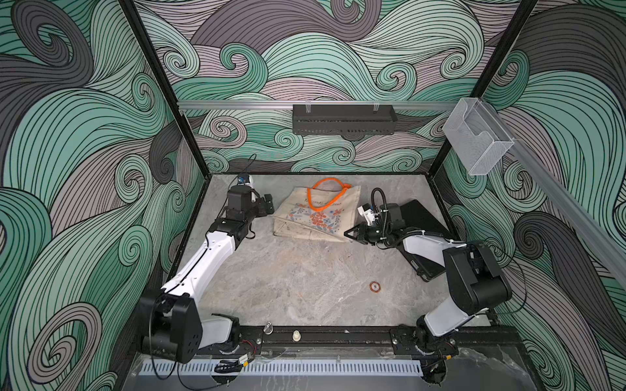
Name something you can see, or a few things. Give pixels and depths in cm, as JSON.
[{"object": "black base mounting rail", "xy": [259, 337], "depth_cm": 75.5}, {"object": "cream round knob", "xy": [297, 336], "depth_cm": 72.6}, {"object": "clear round knob", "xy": [269, 329], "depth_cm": 75.2}]
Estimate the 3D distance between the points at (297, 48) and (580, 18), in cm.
75.8
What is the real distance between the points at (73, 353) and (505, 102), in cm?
144.6
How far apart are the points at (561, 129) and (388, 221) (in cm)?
51.1
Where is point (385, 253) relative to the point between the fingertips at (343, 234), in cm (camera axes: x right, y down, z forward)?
17.3, 8.5, 4.5
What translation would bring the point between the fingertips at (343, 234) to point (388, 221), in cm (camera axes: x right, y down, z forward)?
12.0, -6.7, -15.3
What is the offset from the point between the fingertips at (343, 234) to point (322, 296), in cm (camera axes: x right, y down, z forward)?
-8.5, 21.2, -6.2
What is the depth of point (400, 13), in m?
0.75
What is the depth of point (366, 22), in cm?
77.4
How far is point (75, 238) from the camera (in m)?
0.58
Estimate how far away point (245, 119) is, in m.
1.05
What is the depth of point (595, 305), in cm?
56.3
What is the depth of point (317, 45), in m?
0.82
